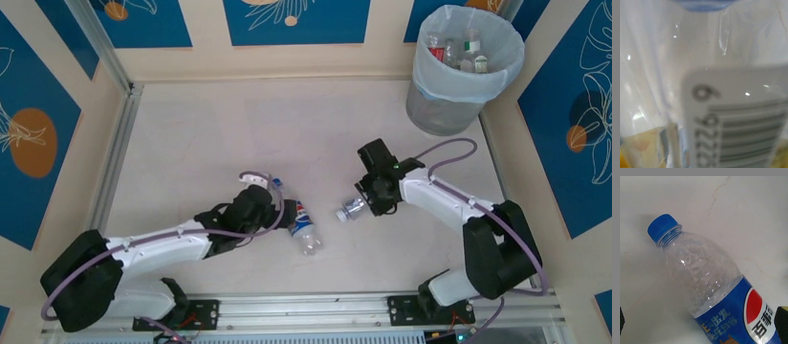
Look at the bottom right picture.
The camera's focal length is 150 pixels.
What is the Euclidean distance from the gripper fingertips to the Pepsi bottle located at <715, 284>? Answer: 41 millimetres.
